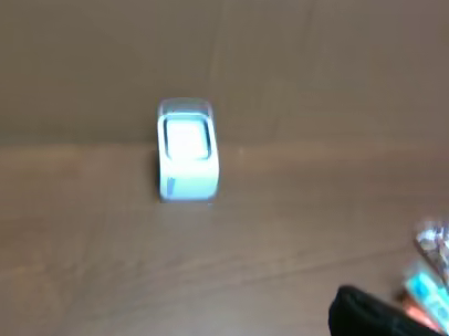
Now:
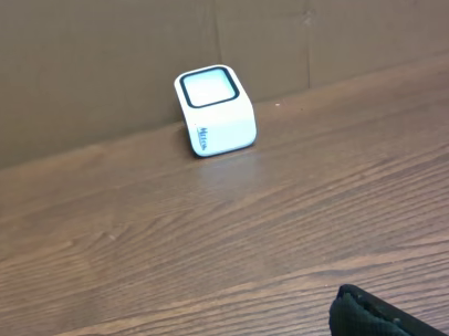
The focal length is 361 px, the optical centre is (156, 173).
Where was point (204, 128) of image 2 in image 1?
[173, 178]
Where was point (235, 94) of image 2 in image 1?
[207, 154]
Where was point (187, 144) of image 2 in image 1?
[156, 179]
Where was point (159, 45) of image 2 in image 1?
[153, 77]
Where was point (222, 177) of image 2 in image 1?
[178, 229]
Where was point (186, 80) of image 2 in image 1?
[169, 123]
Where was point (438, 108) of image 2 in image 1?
[358, 206]
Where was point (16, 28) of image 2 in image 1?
[17, 28]
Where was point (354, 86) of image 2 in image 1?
[307, 153]
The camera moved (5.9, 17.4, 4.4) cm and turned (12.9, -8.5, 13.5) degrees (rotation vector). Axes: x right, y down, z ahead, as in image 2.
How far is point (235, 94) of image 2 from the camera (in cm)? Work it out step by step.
Same point in image 1: (207, 154)
Lens distortion: small
Without the rotation = (207, 154) rotated by (-12.9, 8.5, -13.5) degrees = (267, 217)
Disparity in y = 217 - 94 = 123 px
Pixels from centre = 217 - 173 = 44 px
Depth = (focal length · move down - pixels from centre · move ahead) / disparity = (361 · 17.4 - 44 · 4.4) / 123 = (6281.4 - 193.6) / 123 = 6087.8 / 123 = 49.5 cm
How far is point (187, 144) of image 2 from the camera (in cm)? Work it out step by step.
Same point in image 1: (156, 179)
Lens distortion: small
Without the rotation = (156, 179) rotated by (-12.9, 8.5, -13.5) degrees = (222, 255)
Disparity in y = 255 - 144 = 111 px
Pixels from centre = 255 - 173 = 82 px
Depth = (focal length · move down - pixels from centre · move ahead) / disparity = (361 · 17.4 - 82 · 4.4) / 111 = (6281.4 - 360.8) / 111 = 5920.6 / 111 = 53.3 cm
